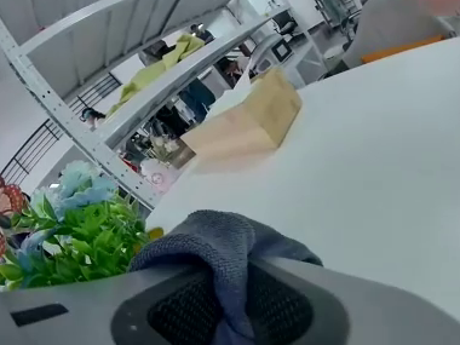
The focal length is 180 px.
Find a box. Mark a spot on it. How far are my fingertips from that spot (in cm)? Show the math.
Where the fingertips would meet: pixel (222, 251), depth ≈ 10.7 cm
Box: pixel (258, 122), depth ≈ 23.0 cm
Ahead = object depth - fingertip depth = 23.0 - 10.7 = 12.3 cm
Right of the fingertips ≈ 3.8 cm
Down from the fingertips ≈ -10.8 cm
Total distance = √(ahead² + right² + down²) = √(12.3² + 3.8² + (-10.8)²) = 16.8 cm
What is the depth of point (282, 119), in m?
0.257
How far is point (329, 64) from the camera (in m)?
1.554
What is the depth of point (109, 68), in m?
0.974
